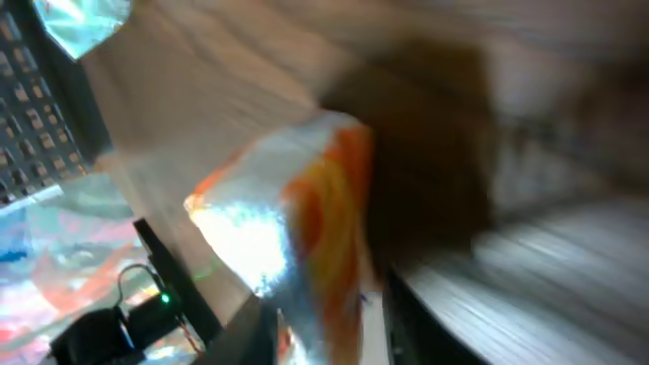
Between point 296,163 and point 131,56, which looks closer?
point 296,163

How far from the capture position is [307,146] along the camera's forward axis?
8.3cm

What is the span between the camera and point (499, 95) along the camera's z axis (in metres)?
0.063

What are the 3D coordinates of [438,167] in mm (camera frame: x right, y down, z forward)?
(29, -3, 80)

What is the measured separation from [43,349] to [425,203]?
1.377 meters

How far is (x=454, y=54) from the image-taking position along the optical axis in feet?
0.217

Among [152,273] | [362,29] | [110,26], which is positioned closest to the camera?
[362,29]

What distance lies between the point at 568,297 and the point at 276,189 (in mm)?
66

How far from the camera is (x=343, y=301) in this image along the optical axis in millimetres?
86

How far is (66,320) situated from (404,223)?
4.298ft

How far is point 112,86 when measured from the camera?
33.8 cm

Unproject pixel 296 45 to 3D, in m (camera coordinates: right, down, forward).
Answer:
(-0.008, -0.042, 0.101)

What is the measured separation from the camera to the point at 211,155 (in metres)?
0.199

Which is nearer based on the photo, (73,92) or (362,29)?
(362,29)

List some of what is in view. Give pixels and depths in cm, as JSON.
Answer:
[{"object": "packet", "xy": [294, 212], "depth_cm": 7.0}]

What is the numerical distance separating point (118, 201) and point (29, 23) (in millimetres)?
701

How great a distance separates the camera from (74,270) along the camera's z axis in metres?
0.967

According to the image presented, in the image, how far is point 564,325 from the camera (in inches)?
2.84
